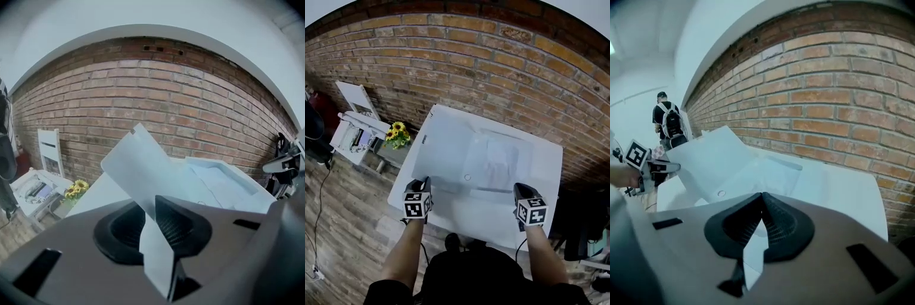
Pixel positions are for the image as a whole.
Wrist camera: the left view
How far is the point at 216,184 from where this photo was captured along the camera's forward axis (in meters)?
0.31

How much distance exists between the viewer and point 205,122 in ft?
1.52

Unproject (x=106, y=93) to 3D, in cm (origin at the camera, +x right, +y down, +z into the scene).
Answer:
(-25.6, -33.7, 42.0)

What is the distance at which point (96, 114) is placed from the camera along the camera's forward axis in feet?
1.50

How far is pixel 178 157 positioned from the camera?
1.759ft

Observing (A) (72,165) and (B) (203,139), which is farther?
(A) (72,165)

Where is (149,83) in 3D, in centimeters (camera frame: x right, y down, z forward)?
(-1.2, -36.3, 40.5)

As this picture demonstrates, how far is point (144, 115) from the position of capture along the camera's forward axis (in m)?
0.46

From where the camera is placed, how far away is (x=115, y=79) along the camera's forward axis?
1.297 feet

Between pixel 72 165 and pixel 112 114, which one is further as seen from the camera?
pixel 72 165

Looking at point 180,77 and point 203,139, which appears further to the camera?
point 203,139

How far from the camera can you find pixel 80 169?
1.941ft

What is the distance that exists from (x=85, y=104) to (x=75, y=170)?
0.53 m

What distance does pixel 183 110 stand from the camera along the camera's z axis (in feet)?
1.47

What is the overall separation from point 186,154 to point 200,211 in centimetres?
49.6

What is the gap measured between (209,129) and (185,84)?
0.929 feet

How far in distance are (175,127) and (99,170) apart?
0.58m
